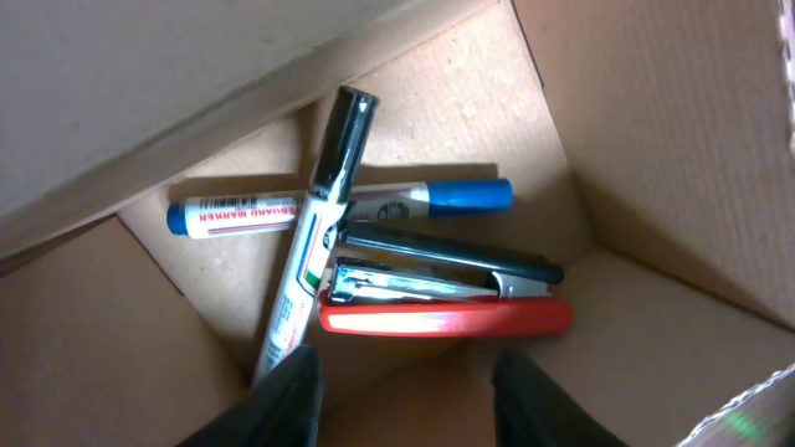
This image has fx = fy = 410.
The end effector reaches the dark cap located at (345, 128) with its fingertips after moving 0.6 inches to the left, 1.7 inches up and 2.2 inches forward.
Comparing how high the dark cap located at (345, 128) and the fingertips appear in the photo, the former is higher.
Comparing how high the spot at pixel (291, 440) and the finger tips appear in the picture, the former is lower.
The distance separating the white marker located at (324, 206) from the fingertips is 2.3 inches.
